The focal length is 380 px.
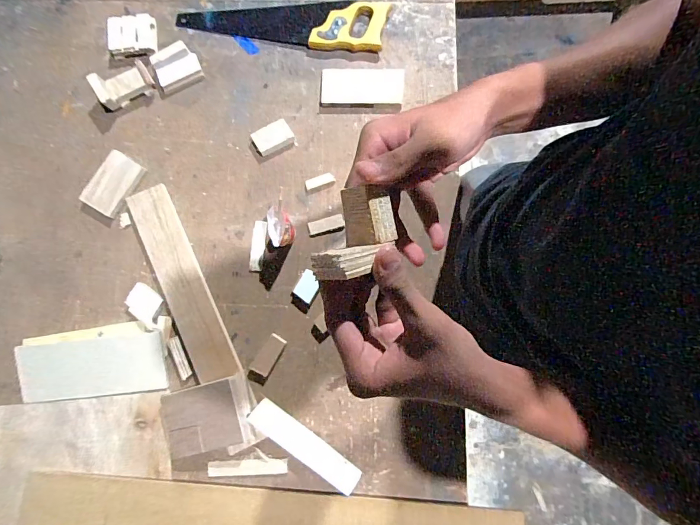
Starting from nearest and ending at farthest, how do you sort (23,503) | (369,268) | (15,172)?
(369,268) < (23,503) < (15,172)

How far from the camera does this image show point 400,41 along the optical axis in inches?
28.21

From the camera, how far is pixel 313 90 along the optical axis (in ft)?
2.337

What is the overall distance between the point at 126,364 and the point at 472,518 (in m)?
0.614

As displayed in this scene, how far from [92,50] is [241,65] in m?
0.295

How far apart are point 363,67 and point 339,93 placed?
68 mm

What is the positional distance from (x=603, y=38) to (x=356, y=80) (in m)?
1.468

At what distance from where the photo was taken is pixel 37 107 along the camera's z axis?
0.728 m

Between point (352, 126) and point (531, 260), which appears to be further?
point (352, 126)

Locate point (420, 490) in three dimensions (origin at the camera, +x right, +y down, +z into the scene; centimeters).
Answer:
(11.6, 37.3, 61.9)

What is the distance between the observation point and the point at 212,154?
0.702 metres

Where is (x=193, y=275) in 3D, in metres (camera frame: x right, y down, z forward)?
(-0.273, 0.023, 0.661)

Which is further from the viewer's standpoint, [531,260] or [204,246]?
[204,246]

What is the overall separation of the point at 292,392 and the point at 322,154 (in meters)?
0.423

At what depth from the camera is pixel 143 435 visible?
0.631 meters

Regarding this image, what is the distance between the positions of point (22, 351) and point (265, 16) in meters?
0.747

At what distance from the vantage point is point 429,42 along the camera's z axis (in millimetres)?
717

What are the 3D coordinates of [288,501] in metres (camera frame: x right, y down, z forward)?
(-0.099, 0.384, 0.610)

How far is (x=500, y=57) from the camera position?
152.5cm

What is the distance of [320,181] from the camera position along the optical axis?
26.98 inches

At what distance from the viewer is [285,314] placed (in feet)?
2.183

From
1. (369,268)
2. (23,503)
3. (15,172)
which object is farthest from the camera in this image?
(15,172)

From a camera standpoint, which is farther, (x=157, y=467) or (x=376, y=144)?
(x=157, y=467)
